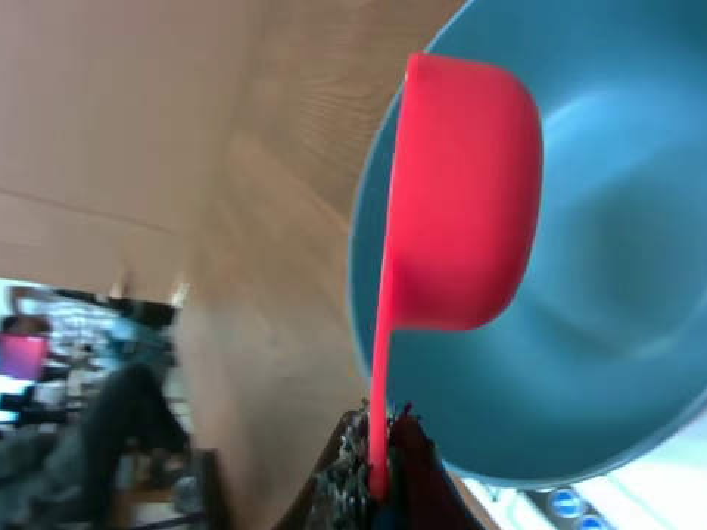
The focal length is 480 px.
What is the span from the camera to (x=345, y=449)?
0.08 meters

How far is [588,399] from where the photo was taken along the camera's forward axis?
0.16 metres

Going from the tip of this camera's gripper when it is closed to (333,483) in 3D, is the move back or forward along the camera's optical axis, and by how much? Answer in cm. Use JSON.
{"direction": "back", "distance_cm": 3.0}

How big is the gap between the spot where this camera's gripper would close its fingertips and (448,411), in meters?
0.09

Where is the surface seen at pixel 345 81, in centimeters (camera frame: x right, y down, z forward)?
(-0.8, -19.5, 50.8)

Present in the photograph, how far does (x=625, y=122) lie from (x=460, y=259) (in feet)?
0.41

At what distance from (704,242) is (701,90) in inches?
1.93

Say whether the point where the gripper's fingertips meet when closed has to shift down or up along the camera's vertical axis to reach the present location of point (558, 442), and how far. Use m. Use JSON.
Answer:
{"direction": "down", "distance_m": 0.023}

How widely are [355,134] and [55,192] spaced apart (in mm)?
604

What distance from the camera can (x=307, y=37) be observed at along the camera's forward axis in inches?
25.26

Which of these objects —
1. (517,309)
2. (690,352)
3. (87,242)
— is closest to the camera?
(690,352)

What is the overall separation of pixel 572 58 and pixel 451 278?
129 mm

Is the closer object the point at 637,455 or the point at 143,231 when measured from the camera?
the point at 637,455

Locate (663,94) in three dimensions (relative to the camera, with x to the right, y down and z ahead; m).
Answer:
(0.108, -0.059, 0.156)

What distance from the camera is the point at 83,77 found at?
2.506 feet

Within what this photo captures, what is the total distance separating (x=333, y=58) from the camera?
548 millimetres

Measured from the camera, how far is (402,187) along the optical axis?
0.09 m

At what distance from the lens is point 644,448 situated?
0.10m

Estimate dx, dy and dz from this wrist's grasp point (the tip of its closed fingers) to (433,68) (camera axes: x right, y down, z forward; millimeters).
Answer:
(10, -76, 4)

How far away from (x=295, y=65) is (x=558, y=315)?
57.1 cm

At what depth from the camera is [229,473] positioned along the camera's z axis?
0.57 m

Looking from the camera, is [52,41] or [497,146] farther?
[52,41]

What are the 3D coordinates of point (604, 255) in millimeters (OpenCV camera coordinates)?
(98, -4, 178)

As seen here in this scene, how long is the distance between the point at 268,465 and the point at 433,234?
0.46m

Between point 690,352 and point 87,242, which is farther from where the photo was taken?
point 87,242

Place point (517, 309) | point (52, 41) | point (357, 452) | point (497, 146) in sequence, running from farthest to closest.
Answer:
point (52, 41), point (517, 309), point (497, 146), point (357, 452)

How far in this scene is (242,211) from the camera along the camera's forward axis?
72.6 centimetres
